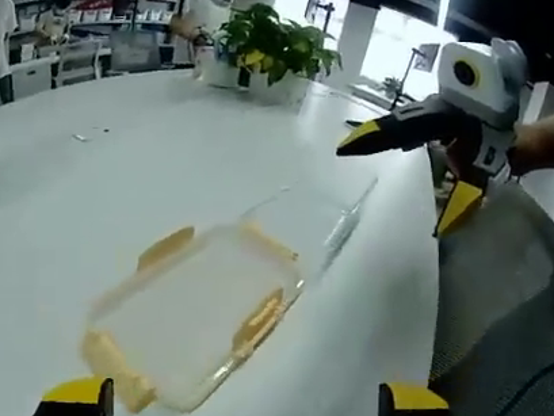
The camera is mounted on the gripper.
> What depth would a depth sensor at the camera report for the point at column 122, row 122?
51.4 centimeters.
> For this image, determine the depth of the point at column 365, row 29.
405.8 centimeters.
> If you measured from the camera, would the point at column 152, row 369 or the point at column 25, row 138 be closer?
The point at column 152, row 369.
